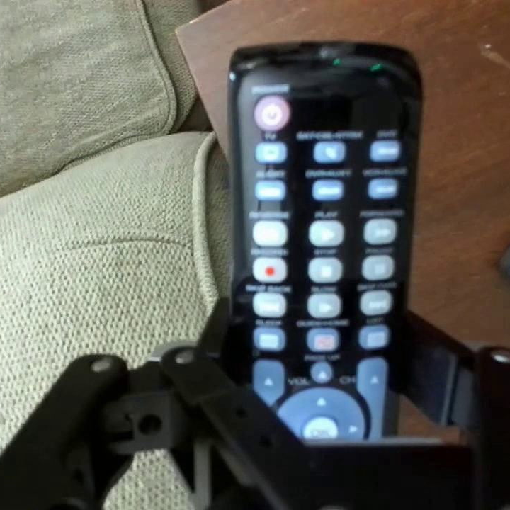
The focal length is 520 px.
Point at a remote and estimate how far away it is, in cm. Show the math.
Position in the image: (326, 227)
Edges: (233, 244), (410, 244)
Span in pixels = 410 − 233 = 177 px
Actual span ≈ 4.6 cm
Depth = focal length × actual span ÷ span in pixels = 520 × 4.6 ÷ 177 = 13.5 cm
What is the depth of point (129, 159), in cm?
34.9
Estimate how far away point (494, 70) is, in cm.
29.6
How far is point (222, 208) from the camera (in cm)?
33.1
